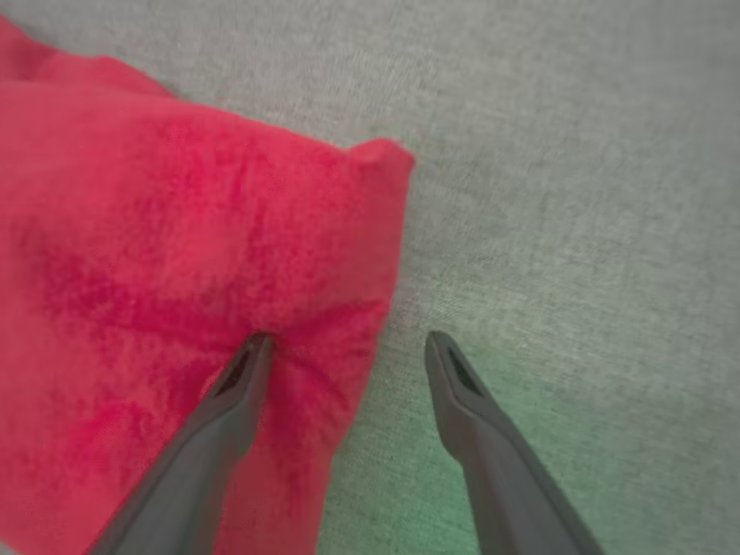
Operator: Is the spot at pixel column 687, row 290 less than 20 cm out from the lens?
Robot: Yep
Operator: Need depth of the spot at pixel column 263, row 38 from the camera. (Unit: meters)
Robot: 0.132 m
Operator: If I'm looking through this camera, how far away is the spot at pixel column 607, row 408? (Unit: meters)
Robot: 0.112 m
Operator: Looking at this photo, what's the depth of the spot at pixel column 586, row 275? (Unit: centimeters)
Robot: 11.9 cm
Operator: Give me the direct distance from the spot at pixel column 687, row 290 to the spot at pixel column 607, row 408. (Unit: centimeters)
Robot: 4.4 cm
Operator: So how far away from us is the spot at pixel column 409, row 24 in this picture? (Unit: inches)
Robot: 5.3 in
